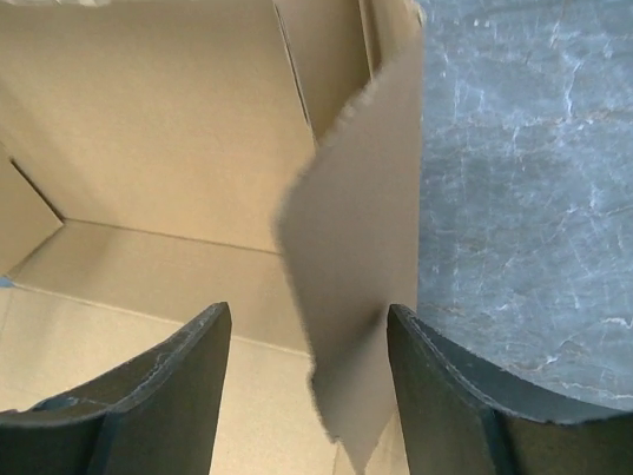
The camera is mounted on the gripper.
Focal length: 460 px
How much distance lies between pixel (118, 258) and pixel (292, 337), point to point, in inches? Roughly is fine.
approximately 6 in
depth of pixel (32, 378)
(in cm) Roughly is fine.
approximately 32 cm
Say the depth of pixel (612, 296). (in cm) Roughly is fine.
approximately 26 cm
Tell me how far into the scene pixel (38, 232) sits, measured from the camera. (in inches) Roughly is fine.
approximately 13 in
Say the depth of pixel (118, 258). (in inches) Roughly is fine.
approximately 13 in
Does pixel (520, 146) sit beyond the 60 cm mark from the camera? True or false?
false
